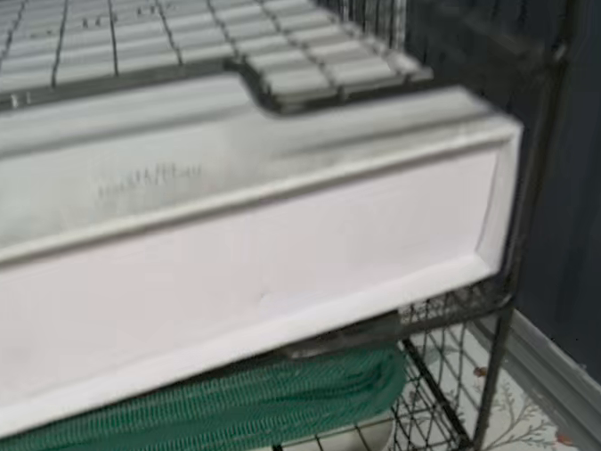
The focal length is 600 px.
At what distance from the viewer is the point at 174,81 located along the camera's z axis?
7.39 inches

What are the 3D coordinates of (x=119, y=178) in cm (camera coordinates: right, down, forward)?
(-4.4, -1.0, 14.2)

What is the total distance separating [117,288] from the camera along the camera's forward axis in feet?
0.445

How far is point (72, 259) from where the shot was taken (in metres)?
0.128

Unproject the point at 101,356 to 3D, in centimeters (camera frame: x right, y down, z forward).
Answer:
(-5.0, 3.1, 14.3)

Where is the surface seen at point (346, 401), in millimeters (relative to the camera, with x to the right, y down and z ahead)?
(15, 58, 207)

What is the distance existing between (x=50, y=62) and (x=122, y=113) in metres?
0.052

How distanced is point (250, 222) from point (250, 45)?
0.090 metres

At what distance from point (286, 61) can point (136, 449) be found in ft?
0.419

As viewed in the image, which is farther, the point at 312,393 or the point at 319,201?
the point at 312,393

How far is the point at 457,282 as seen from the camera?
0.167 metres

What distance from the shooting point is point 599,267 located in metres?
0.389

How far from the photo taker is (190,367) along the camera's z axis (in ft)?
0.492

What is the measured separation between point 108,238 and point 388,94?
87 millimetres

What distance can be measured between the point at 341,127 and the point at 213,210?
43mm

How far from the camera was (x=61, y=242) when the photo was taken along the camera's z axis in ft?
0.410

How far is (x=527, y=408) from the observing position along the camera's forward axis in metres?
0.333

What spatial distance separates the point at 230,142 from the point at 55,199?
0.146 ft

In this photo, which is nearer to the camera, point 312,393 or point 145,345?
point 145,345

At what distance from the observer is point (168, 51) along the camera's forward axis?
210 mm
